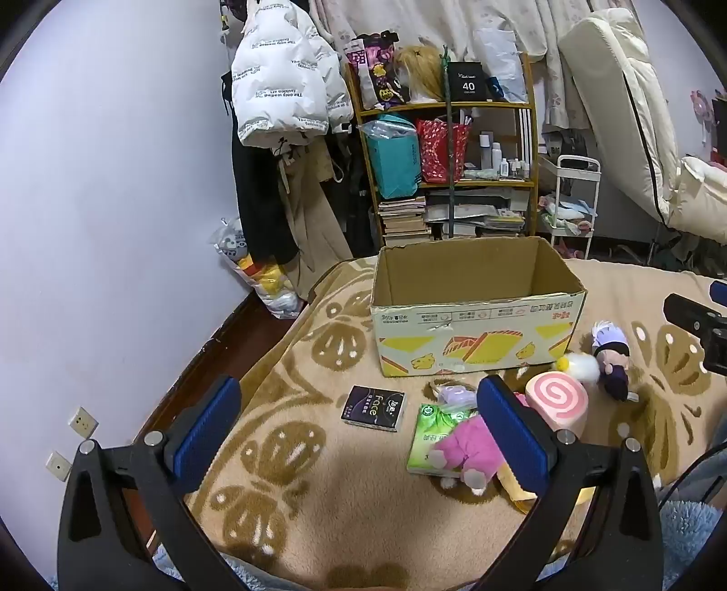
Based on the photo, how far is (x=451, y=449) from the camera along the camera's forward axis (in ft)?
0.656

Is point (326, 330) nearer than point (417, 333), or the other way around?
point (417, 333)

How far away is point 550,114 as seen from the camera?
81.2cm

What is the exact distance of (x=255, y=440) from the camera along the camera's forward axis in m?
0.308

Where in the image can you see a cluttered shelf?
[445, 172]

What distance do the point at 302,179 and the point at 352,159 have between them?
281 mm

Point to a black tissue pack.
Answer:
(373,408)

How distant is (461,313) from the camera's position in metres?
0.262

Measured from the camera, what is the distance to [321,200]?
3.400 ft

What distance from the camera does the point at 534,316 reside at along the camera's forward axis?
25.1 cm

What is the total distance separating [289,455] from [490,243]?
1.246 ft

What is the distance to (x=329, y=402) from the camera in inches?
13.61

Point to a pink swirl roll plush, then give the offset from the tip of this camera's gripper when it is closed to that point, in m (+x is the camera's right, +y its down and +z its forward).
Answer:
[556,400], offset (0.189, 0.065, 0.075)

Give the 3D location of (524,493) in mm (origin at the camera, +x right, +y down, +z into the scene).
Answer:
(144, 172, 167)

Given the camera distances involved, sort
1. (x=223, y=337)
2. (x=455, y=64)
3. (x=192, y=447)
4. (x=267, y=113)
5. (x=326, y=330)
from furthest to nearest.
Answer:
1. (x=223, y=337)
2. (x=455, y=64)
3. (x=267, y=113)
4. (x=326, y=330)
5. (x=192, y=447)

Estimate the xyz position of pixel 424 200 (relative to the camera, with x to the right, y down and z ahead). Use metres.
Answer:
(0.257, -0.381, 1.050)

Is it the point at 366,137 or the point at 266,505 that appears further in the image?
the point at 366,137

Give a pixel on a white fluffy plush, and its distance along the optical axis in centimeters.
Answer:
[580,366], 23.1 centimeters

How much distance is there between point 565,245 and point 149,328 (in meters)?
1.818

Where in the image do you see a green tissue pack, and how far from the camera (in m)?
[430, 431], 0.246 m

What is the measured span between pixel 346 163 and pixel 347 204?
183mm

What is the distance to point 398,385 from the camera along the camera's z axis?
330mm
